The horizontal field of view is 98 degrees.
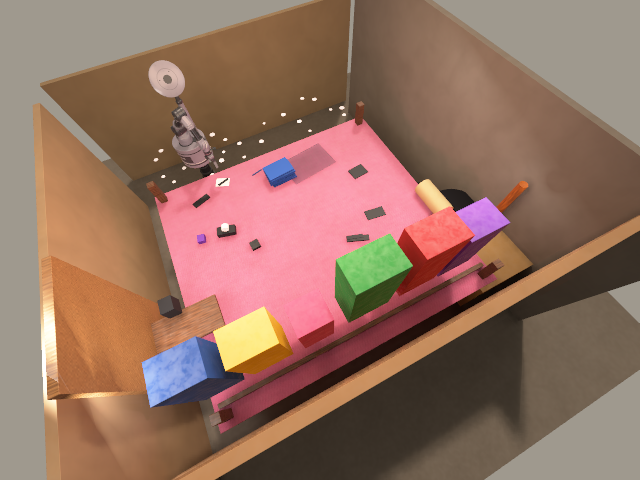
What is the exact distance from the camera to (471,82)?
237.5 cm

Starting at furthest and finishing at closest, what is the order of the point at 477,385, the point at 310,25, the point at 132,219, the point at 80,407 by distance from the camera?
the point at 310,25 → the point at 132,219 → the point at 477,385 → the point at 80,407

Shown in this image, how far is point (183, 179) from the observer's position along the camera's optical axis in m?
4.165

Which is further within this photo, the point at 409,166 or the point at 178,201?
the point at 409,166

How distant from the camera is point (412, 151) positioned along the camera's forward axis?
3.528 metres

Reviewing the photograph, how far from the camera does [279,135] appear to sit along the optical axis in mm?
4494

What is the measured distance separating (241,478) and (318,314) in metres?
2.050

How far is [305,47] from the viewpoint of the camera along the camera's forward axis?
376.3 centimetres

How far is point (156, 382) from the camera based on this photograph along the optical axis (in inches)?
54.04

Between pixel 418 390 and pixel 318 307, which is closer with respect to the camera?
pixel 318 307

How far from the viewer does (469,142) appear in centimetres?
266.1

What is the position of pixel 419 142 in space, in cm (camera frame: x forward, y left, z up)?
(333.0, -117.4, 115.0)

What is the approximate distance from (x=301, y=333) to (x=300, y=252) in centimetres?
115.0

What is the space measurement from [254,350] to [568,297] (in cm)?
262.8

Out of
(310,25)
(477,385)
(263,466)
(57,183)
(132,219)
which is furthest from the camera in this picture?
(310,25)

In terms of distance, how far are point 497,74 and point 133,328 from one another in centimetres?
326.0

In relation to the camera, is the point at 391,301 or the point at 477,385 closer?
the point at 391,301

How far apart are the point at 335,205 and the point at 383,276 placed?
1604mm

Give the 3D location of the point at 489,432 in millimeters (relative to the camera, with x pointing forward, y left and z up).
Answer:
(2647, -1590, -1805)

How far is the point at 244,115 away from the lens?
4.160 metres

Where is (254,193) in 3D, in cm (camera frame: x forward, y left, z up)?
(305.4, 70.9, 50.3)

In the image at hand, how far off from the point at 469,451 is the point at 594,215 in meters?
2.265

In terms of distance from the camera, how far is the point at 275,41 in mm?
3531
